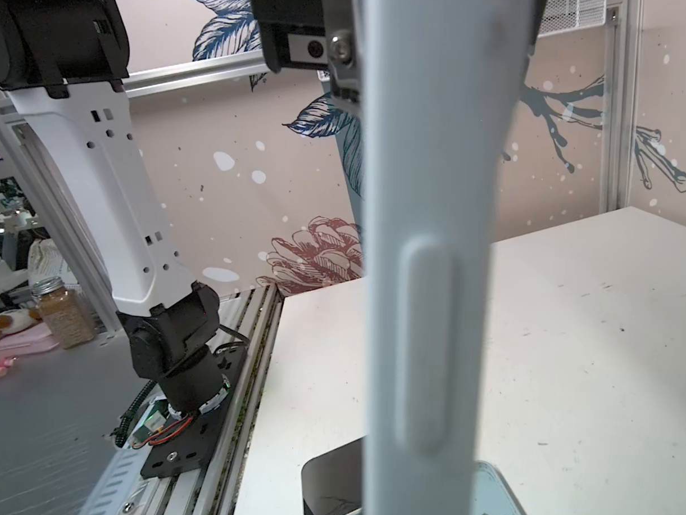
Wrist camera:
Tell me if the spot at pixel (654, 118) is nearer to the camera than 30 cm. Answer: No
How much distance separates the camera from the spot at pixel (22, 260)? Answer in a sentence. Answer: The depth is 119.8 cm.
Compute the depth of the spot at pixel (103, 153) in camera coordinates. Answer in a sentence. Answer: The spot at pixel (103, 153) sits about 36.7 cm away.
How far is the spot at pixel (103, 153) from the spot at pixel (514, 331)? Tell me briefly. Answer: Best guess: 45.9 cm.
